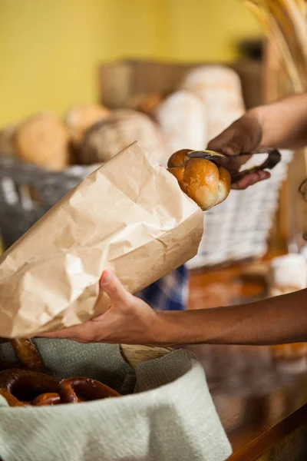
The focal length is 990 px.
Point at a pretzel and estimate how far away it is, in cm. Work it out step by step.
Position in the image: (84, 389)
Edges: (58, 388), (120, 394)
Size in the image = √((120 - 58)² + (394 - 388)²) = 62 px
True size ≈ 8.8 cm
Distance = focal length × true size / size in the image = 990 × 8.8 / 62 = 140.5 cm
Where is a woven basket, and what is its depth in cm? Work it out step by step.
Position in the image: (242, 220)
Edges: (197, 267), (291, 152)
Size in the image = √((291 - 197)² + (267 - 152)²) = 149 px
True size ≈ 33.8 cm
Distance = focal length × true size / size in the image = 990 × 33.8 / 149 = 224.6 cm
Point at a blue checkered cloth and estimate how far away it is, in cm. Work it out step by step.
Position in the image: (168, 291)
Edges: (147, 303), (187, 280)
Size in the image = √((187 - 147)² + (303 - 280)²) = 46 px
True size ≈ 9.1 cm
Distance = focal length × true size / size in the image = 990 × 9.1 / 46 = 195.8 cm
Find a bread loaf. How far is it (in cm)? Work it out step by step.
Position in the image: (121, 137)
Edges: (81, 144), (160, 131)
Size in the image = √((160 - 81)² + (144 - 131)²) = 80 px
True size ≈ 17.3 cm
Distance = focal length × true size / size in the image = 990 × 17.3 / 80 = 214.1 cm
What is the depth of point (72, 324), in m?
1.33
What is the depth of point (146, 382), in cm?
143.4
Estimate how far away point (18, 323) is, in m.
1.30
